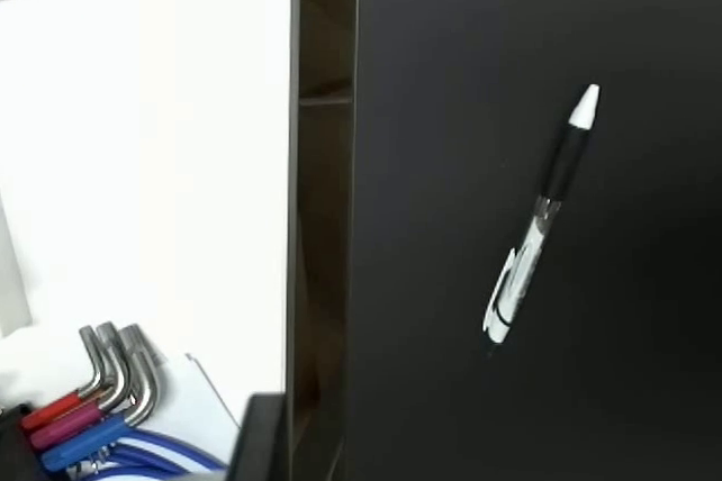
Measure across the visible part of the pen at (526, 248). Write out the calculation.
Real size ≈ 13.1 cm
Edges: (488, 339), (596, 85)
Apparent size = √((596 − 488)² + (339 − 85)²) = 276 px
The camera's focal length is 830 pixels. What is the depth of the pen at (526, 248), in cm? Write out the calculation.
Depth = focal length × real size / apparent size = 830 × 13.1 / 276 = 39.4 cm
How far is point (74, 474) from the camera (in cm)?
50.6
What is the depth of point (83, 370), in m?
0.498
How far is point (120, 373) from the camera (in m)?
0.477
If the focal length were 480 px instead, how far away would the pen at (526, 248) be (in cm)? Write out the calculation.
Depth = focal length × real size / apparent size = 480 × 13.1 / 276 = 22.8 cm
